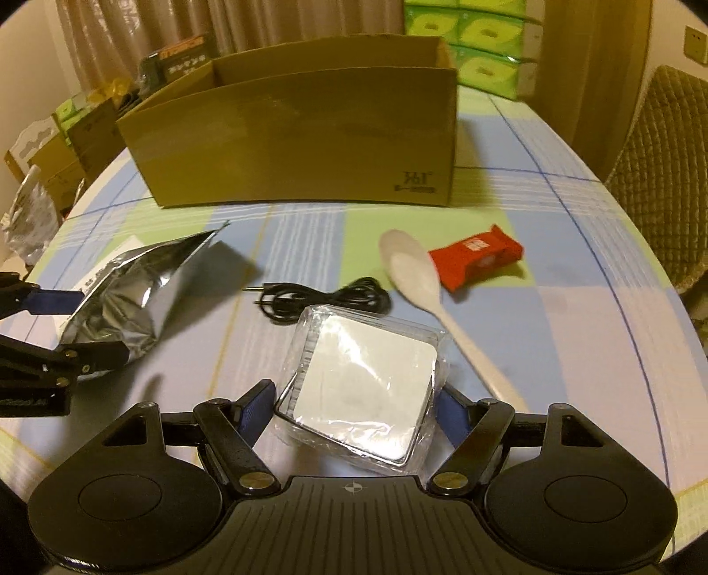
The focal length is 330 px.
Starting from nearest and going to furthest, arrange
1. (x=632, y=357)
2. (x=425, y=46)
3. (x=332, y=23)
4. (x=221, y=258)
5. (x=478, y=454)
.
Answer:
(x=478, y=454) < (x=632, y=357) < (x=221, y=258) < (x=425, y=46) < (x=332, y=23)

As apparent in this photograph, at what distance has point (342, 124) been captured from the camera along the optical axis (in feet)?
0.750

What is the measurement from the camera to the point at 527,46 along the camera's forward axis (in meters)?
0.364

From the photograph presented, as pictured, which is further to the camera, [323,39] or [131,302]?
[323,39]

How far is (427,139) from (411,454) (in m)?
0.218

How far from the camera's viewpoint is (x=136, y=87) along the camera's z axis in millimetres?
1087

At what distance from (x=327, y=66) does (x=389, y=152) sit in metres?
0.227

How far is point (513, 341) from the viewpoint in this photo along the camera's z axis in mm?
191

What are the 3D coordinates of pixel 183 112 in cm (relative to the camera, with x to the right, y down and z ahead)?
(-15.0, -17.1, 22.7)

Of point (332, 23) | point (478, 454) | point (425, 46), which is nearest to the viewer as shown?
point (478, 454)

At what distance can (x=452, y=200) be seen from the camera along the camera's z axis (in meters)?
0.283

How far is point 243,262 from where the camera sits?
0.851 feet

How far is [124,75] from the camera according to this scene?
1.073 metres

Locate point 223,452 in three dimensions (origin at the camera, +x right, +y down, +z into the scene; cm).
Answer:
(-3.0, 3.4, 6.7)

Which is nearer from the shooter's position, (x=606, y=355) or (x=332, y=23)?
(x=606, y=355)

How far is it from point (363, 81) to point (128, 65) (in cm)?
177.4

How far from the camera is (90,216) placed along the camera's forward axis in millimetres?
363

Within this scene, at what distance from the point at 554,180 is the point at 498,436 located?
34.0cm

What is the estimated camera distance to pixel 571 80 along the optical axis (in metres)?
0.526

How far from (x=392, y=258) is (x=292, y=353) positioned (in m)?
0.112

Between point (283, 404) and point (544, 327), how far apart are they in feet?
0.557

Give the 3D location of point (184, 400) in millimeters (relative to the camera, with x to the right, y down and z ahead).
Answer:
(-108, 60, 185)

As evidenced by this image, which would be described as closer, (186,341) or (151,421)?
(151,421)
